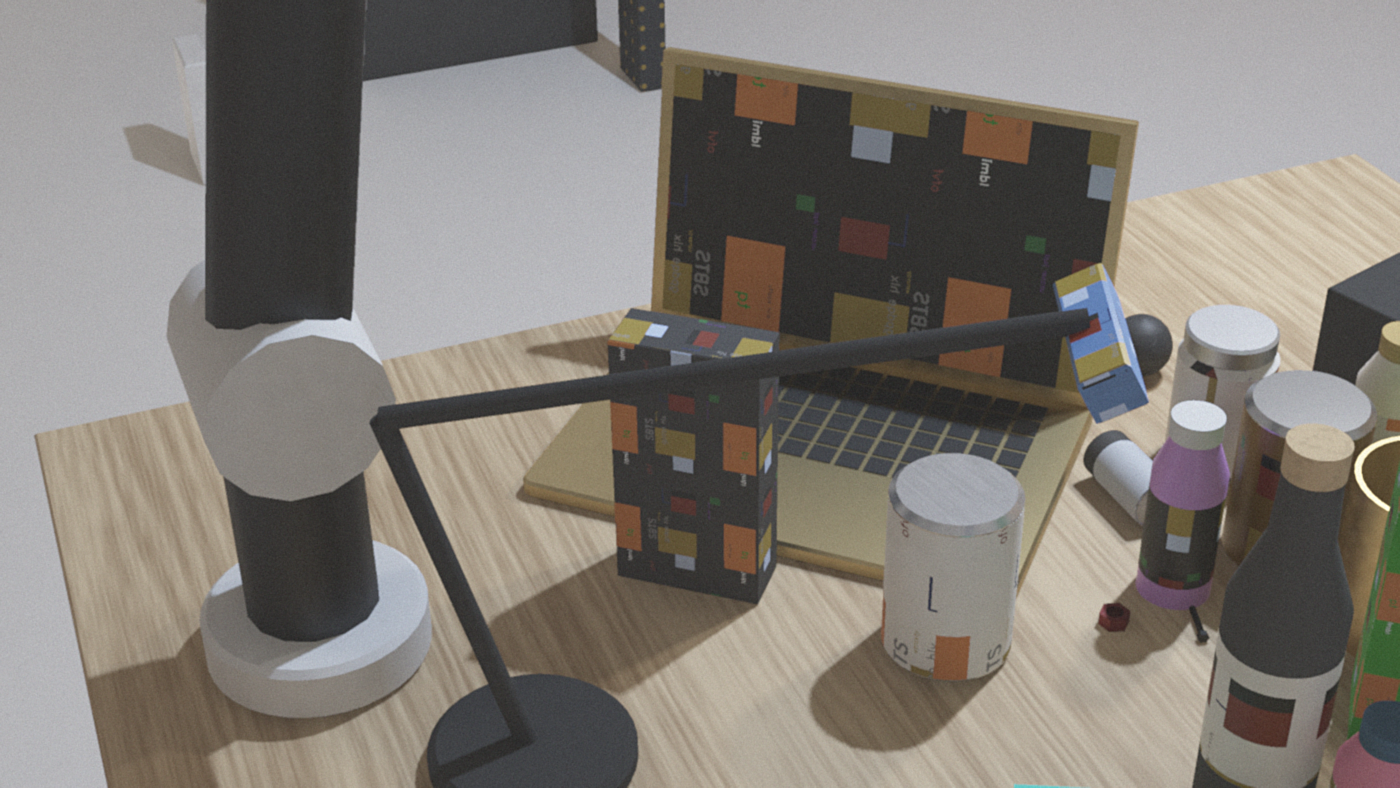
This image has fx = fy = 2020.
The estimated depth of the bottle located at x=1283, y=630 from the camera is 0.94 m.
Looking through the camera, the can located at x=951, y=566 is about 1.08 m away.
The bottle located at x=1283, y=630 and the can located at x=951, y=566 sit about 0.19 m from each other.
